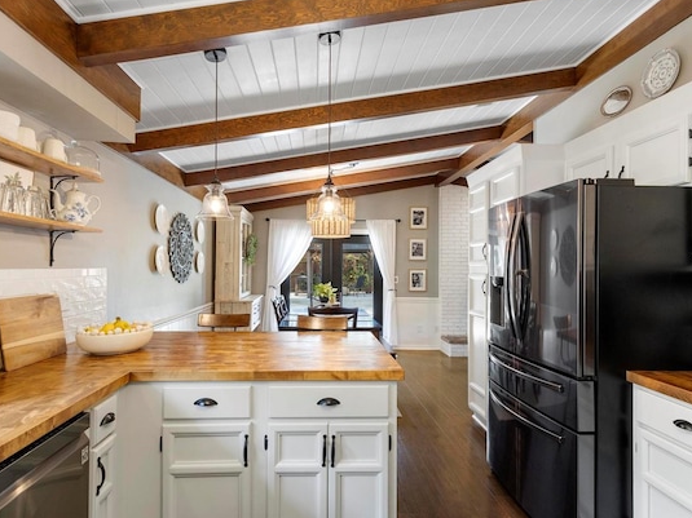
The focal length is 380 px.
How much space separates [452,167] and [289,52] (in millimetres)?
3937

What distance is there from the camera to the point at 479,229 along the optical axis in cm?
348

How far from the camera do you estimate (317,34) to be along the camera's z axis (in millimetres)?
2021

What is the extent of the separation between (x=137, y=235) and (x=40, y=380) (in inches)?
70.6

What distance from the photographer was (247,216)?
5.77 m

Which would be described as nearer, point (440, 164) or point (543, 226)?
point (543, 226)

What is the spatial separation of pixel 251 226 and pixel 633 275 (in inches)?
212

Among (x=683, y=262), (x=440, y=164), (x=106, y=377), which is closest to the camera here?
(x=106, y=377)

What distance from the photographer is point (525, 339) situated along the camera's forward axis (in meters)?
2.21

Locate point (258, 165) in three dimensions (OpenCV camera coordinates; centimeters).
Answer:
(-100, -105, 423)

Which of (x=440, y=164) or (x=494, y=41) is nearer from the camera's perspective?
(x=494, y=41)

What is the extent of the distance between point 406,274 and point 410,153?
102 inches

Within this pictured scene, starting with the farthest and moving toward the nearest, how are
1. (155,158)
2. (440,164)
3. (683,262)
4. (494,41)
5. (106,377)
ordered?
(440,164), (155,158), (494,41), (683,262), (106,377)

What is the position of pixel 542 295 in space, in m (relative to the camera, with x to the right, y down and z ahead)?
(1.05, 0.19, 2.10)

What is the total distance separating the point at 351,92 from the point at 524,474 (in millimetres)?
2695

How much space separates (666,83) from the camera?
2.25 metres

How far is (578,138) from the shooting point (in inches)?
107

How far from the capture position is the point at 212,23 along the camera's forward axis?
1.63 metres

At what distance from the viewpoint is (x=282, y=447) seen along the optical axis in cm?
168

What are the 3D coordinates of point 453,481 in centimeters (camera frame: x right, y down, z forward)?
(70, 146, 254)

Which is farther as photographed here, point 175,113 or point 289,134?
point 289,134

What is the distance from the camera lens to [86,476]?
1.32 metres

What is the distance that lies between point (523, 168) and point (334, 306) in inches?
114
